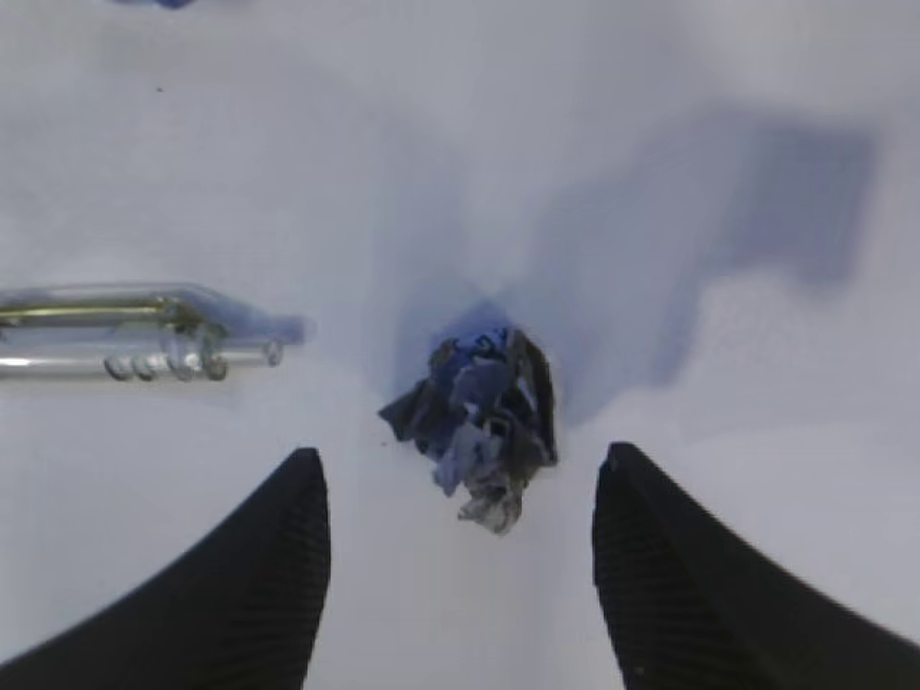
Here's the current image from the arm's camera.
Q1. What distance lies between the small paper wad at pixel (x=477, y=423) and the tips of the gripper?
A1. 0.8 centimeters.

